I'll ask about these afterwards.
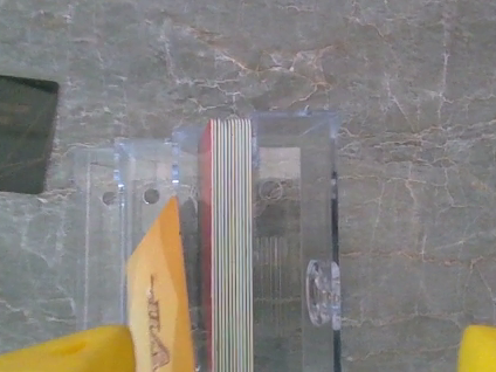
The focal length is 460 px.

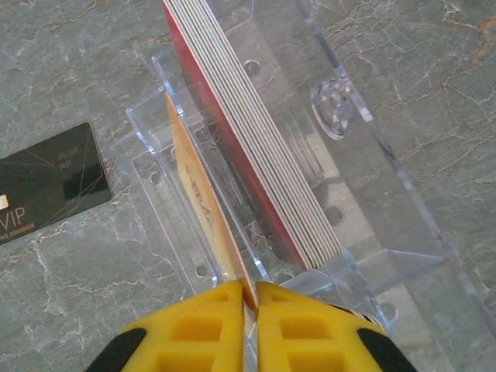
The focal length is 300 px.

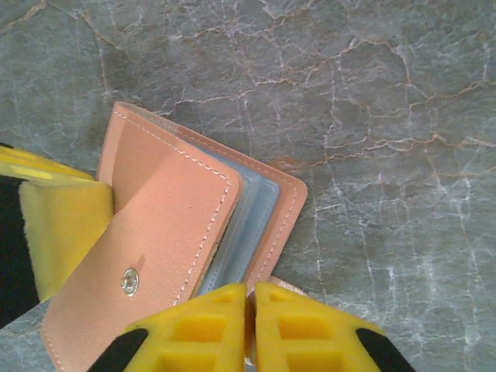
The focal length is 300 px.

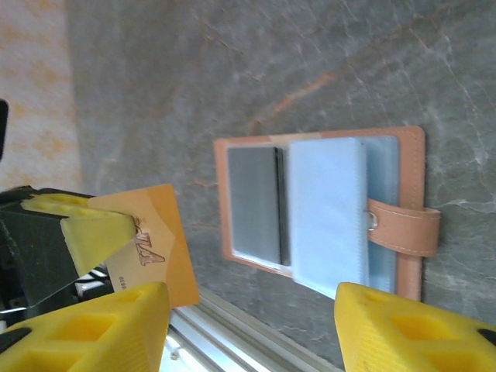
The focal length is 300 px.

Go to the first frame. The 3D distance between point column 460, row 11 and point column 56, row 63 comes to 0.200 m.
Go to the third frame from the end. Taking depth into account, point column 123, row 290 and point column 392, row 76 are 0.203 m apart.
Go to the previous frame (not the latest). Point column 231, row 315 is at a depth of 0.070 m.
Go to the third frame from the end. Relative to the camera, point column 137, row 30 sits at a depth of 0.194 m.
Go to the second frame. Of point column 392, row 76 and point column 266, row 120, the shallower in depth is point column 266, row 120.
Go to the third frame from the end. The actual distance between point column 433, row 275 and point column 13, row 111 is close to 0.277 m.
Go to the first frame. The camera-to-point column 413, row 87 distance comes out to 0.218 m.
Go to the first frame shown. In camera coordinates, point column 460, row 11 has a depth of 0.219 m.
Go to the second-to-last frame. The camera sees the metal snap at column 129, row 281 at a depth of 0.106 m.
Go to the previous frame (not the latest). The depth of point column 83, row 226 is 0.098 m.
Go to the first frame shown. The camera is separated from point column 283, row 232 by 0.214 m.
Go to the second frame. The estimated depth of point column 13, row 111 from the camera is 0.200 m.
